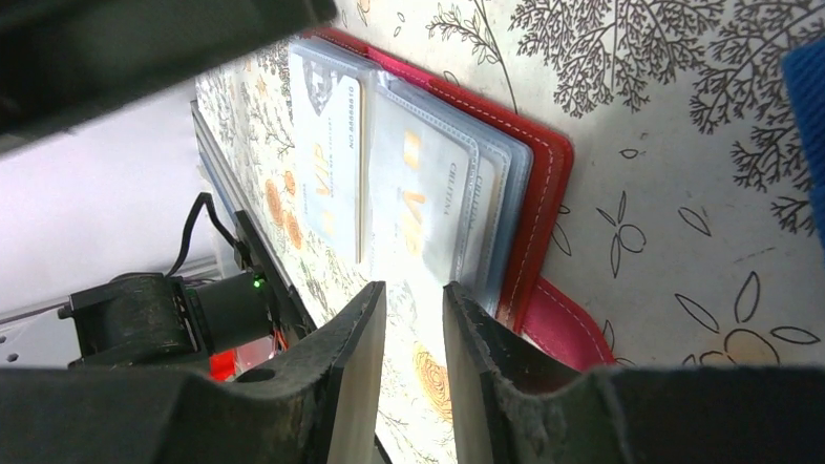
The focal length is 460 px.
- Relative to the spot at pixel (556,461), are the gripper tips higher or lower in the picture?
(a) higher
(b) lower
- a
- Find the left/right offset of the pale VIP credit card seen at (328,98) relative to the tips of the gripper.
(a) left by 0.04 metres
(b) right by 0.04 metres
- a
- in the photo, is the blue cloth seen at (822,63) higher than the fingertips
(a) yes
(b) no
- a
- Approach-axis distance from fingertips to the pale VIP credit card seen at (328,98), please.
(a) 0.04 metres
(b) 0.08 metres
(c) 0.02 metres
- b
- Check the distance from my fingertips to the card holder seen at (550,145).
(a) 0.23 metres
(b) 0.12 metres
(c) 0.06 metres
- c
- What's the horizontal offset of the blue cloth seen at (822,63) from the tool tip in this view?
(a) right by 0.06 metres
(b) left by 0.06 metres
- a
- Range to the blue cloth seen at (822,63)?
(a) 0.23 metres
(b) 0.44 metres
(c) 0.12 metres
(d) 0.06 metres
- d
